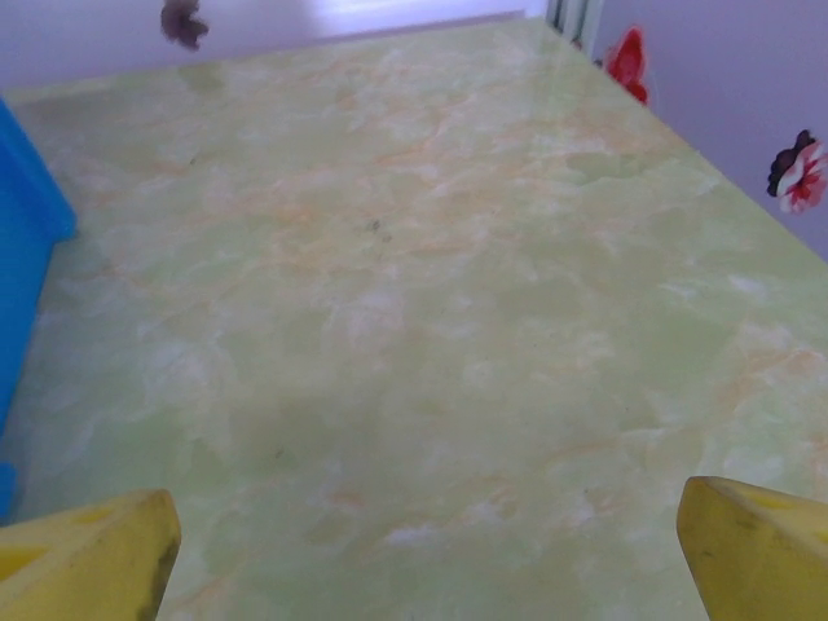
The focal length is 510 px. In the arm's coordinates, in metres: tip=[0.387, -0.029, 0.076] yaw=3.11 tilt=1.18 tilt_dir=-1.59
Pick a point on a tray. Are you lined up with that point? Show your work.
Tray: pixel (26, 246)
Going straight down, the gripper lands at: (432, 598)
Error right in the image ≈ -0.171 m
Error up in the image ≈ 0.132 m
Image right, in the arm's axes = (cos(yaw), sin(yaw)) = (cos(3.11), sin(3.11)) = (-1.000, 0.032)
Image up, in the arm's axes = (-sin(yaw), cos(yaw)) = (-0.032, -1.000)
Move = error right × image right + error up × image up = -0.171 × (-1.000, 0.032) + 0.132 × (-0.032, -1.000) = (0.167, -0.137) m
Goal = tip + move = (0.387, -0.029) + (0.167, -0.137) = (0.554, -0.166) m
Length of the move = √(0.167² + (-0.137)²) = 0.216 m
Lined up (within 0.02 m)? 0.216 ≥ 0.02, so no
